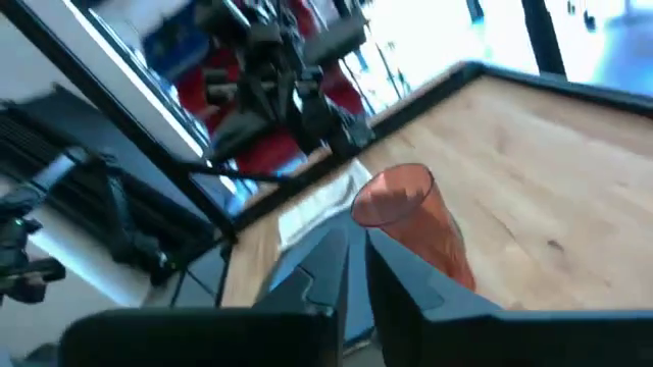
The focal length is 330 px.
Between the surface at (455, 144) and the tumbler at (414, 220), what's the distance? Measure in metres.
0.385 metres.
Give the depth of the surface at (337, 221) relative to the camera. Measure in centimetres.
63.2 centimetres.
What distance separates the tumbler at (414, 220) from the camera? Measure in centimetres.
28.2 centimetres.
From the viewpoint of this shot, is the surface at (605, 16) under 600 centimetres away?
Yes.
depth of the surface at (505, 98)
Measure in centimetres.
63.4 centimetres.
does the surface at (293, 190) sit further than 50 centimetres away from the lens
Yes.
